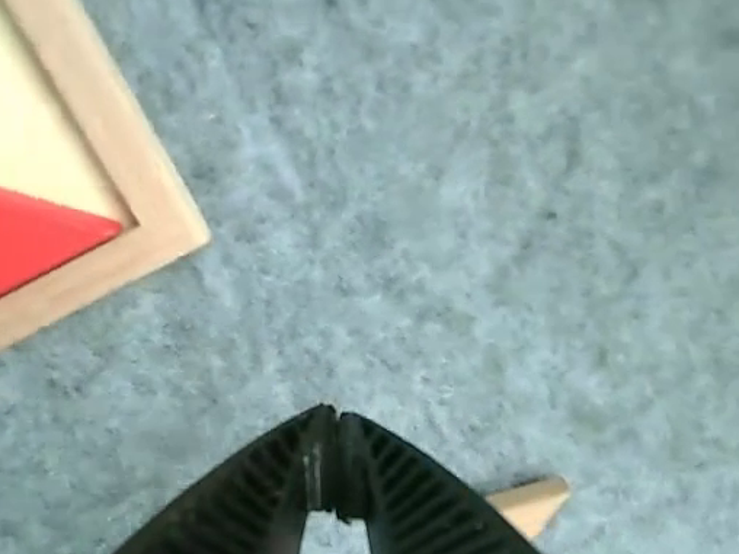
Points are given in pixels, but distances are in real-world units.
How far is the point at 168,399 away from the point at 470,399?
2.95 inches

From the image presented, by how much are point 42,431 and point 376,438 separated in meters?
0.092

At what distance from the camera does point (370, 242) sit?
15.2 cm

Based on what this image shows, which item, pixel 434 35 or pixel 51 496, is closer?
pixel 434 35

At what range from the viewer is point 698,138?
0.153 meters

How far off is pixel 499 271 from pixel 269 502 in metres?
0.084

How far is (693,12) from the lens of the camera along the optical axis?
145mm

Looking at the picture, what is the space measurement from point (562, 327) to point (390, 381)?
4.5cm

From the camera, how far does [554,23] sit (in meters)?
0.142

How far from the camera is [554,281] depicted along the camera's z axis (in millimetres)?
160

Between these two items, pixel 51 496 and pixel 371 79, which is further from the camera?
pixel 51 496

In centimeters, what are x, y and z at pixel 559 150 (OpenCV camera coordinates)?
(4.3, -2.9, 15.0)

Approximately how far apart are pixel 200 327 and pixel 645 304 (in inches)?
4.31

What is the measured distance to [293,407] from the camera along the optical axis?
16.1cm

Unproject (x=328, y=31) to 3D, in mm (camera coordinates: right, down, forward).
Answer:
(-9, -51, 138)

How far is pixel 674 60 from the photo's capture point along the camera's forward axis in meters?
0.147

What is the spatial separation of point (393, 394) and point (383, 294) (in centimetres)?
2.7

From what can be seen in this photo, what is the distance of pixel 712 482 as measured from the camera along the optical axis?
0.183 metres

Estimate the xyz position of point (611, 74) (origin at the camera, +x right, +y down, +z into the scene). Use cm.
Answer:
(5.4, -4.5, 14.7)

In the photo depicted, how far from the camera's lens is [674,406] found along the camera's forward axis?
174 mm
